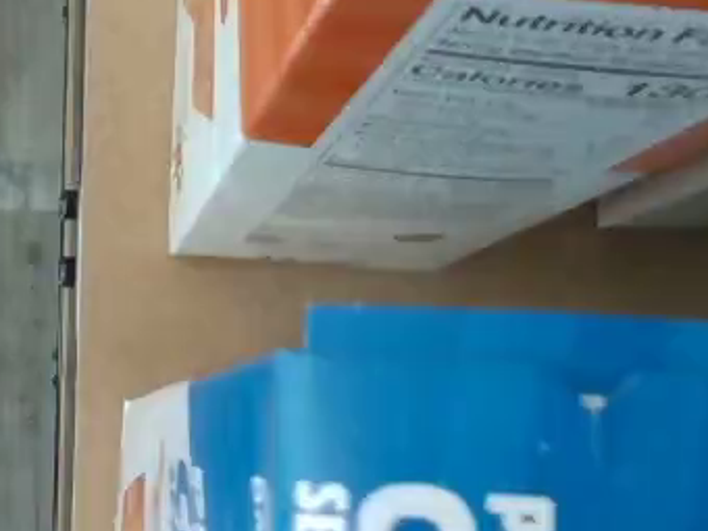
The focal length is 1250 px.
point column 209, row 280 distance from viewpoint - 33 cm
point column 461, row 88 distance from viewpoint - 17 cm
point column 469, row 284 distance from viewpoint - 34 cm
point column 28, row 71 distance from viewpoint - 104 cm
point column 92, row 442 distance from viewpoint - 32 cm
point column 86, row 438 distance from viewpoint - 32 cm
